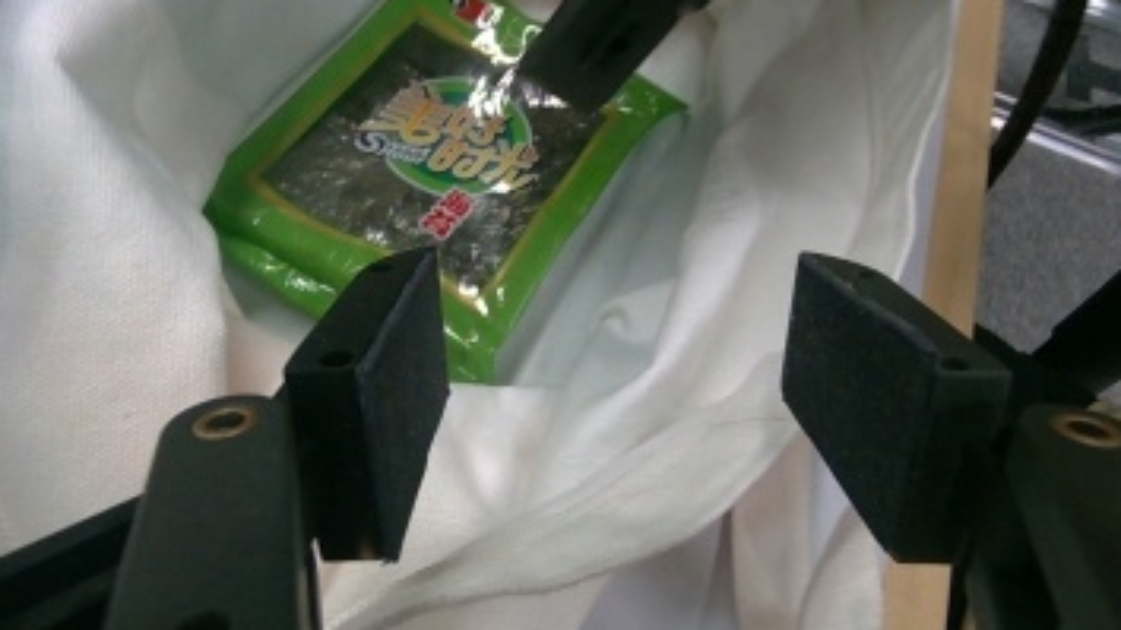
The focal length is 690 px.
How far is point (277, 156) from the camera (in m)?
0.21
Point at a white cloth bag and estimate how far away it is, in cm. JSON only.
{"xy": [102, 58], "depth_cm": 14.0}
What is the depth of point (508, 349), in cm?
22.1
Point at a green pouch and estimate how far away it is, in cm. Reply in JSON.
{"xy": [419, 153], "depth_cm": 22.5}
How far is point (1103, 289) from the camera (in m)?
0.46
